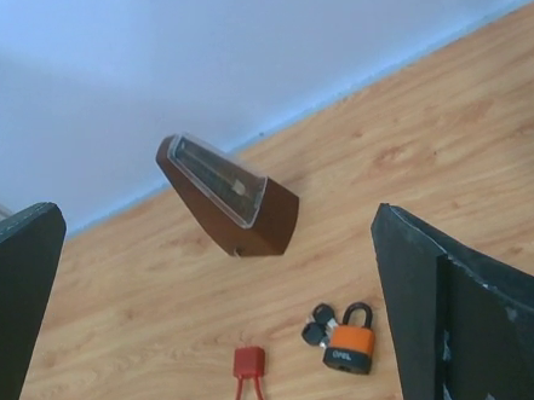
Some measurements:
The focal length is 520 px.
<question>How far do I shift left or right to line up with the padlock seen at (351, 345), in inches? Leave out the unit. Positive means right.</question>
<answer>5.0</answer>
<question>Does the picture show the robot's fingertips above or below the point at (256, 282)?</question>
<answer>above</answer>
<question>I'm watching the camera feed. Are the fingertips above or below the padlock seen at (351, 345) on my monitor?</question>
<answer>above</answer>
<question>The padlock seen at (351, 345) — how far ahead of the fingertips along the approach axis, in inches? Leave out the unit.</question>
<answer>4.1</answer>
